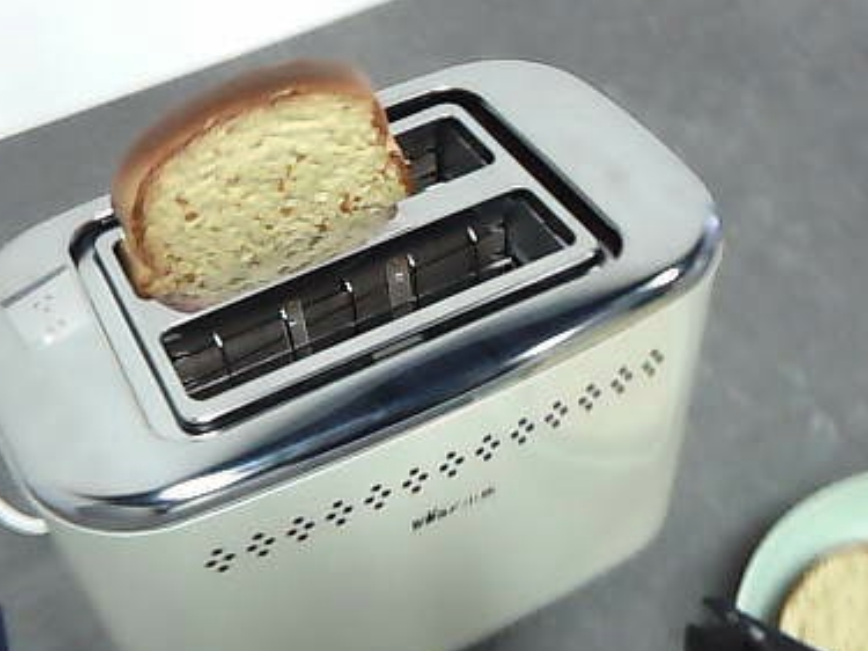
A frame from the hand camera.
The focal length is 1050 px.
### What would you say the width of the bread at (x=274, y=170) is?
6.6 cm.

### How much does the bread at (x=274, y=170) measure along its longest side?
9.9 cm.

